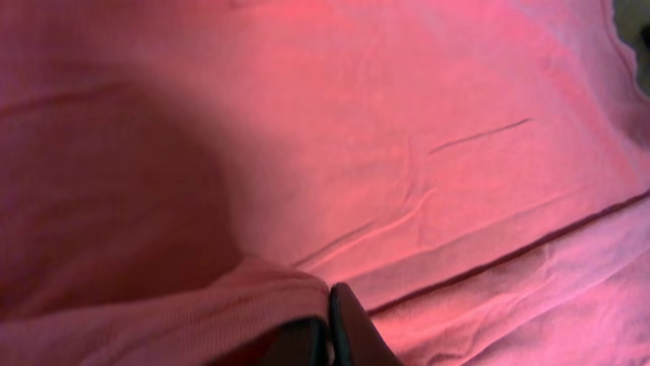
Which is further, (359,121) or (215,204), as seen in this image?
(359,121)

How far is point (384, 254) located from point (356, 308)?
105 mm

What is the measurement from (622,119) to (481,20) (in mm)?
206

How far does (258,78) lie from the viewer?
0.17 metres

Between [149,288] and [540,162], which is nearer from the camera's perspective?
[149,288]

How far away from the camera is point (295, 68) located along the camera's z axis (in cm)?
17.8

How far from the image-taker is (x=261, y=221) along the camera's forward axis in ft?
0.50

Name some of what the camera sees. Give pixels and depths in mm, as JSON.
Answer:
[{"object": "coral cloth", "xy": [254, 295], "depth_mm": 134}]

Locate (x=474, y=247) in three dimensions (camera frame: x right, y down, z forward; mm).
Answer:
(94, 41, 209)

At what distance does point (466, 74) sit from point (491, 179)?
7.9 cm

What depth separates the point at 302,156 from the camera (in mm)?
170

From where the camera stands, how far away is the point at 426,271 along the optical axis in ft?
0.61

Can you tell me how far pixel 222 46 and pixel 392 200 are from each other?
0.12 metres

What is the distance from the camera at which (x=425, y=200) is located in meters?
0.20

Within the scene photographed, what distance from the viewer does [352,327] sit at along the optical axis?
0.07m

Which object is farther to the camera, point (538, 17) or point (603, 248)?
point (538, 17)

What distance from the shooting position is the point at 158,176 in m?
0.13

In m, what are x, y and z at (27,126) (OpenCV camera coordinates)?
(-0.108, -0.020, 0.117)
